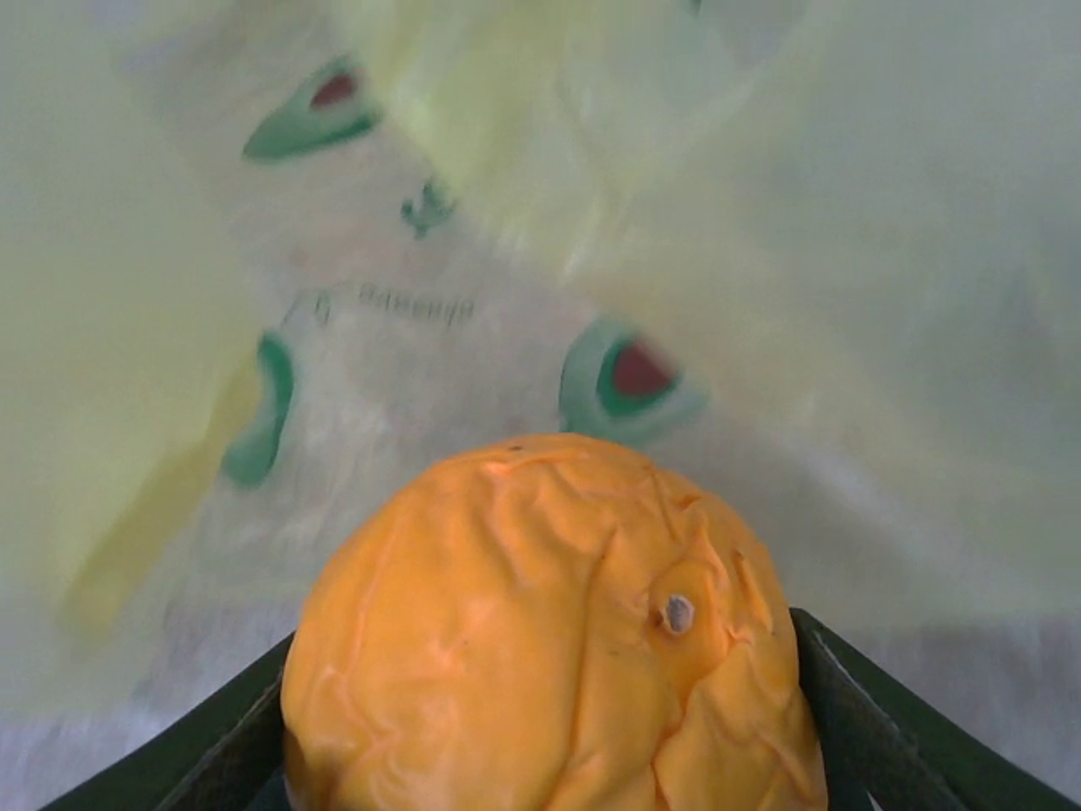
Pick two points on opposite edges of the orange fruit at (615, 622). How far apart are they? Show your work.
Real size ≈ 5.9 cm
Opposite edges: (299, 622), (791, 622)
Size in pixels = 791 − 299 = 492 px
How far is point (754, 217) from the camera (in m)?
0.171
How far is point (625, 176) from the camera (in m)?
0.186
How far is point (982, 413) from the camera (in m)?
0.139
